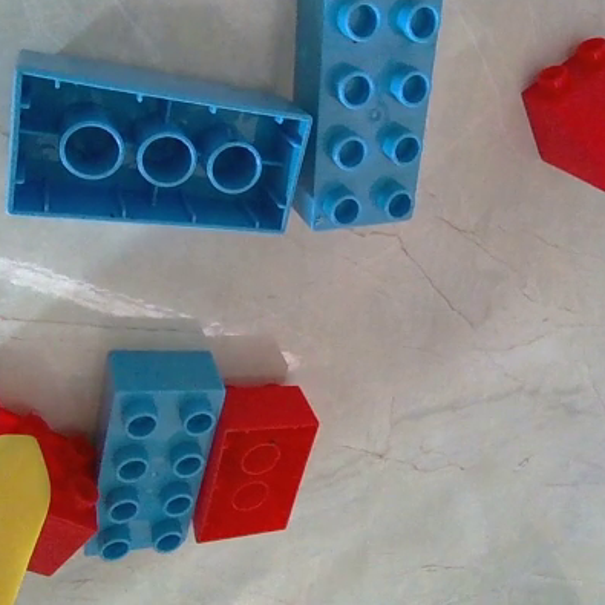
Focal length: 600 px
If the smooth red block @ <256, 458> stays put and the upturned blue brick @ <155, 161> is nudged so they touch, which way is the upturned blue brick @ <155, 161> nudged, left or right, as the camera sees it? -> right
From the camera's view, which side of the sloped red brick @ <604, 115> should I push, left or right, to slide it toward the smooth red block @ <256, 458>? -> right
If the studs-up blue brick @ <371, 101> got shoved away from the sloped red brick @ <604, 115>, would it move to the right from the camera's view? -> no
